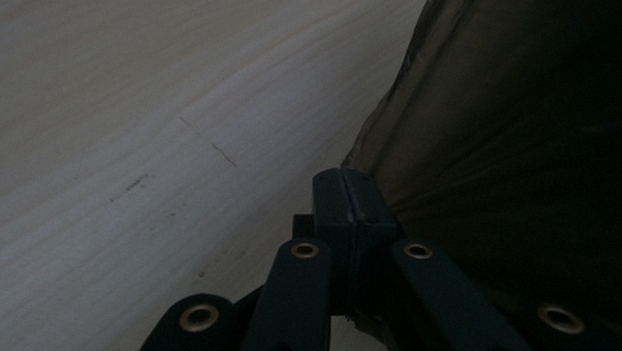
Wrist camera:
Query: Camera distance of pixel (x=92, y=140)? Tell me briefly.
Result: 17.5cm.
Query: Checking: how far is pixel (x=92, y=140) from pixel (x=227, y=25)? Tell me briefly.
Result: Around 11.8cm, point to point.
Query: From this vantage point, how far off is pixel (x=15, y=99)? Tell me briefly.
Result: Roughly 17.7cm.
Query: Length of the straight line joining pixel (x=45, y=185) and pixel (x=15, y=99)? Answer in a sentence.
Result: The distance is about 5.7cm.
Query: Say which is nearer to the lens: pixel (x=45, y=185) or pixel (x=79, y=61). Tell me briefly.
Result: Looks like pixel (x=45, y=185).
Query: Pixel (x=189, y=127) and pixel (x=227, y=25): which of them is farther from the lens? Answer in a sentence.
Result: It's pixel (x=227, y=25).
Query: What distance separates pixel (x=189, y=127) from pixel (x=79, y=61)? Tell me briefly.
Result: Around 8.0cm.
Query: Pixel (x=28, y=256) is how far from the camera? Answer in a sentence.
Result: It's about 14.5cm away.
